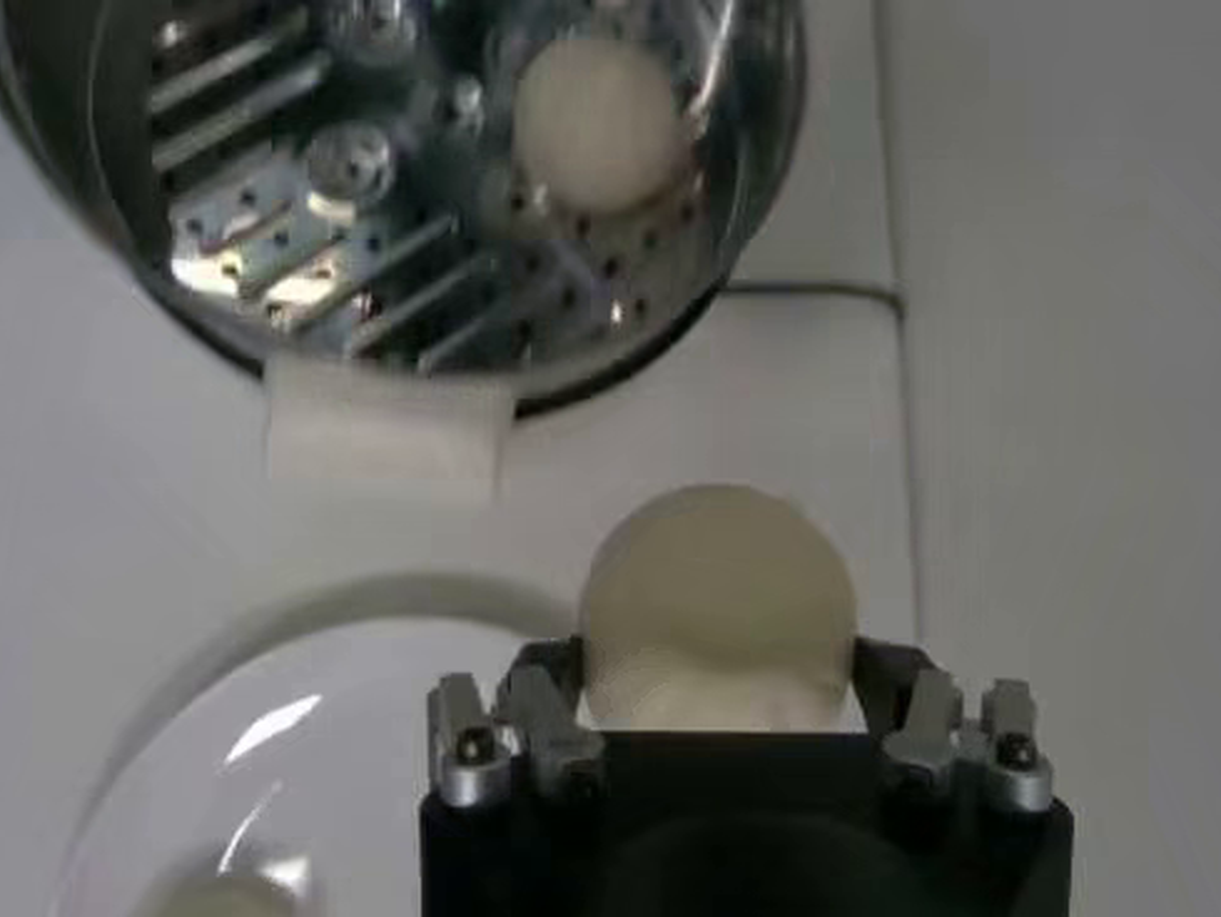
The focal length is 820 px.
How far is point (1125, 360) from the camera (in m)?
0.622
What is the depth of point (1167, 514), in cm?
60.5
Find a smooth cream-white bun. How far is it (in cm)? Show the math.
Pixel: (601, 133)
Opposite edges: (514, 125), (684, 125)
Span in pixels = 684 - 514 = 170 px
Physical span ≈ 7.5 cm
Distance = focal length × physical span / span in pixels = 820 × 7.5 / 170 = 36.2 cm
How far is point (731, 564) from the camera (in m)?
0.225
